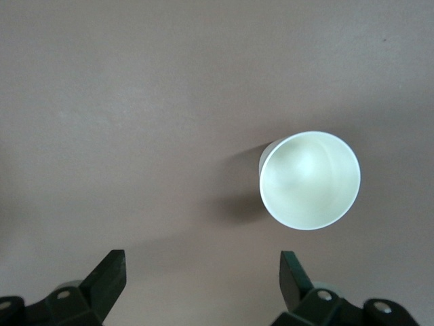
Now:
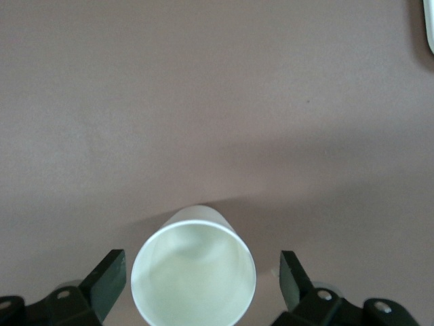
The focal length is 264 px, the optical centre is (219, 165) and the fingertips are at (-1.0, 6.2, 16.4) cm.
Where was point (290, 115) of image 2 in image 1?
[365, 54]
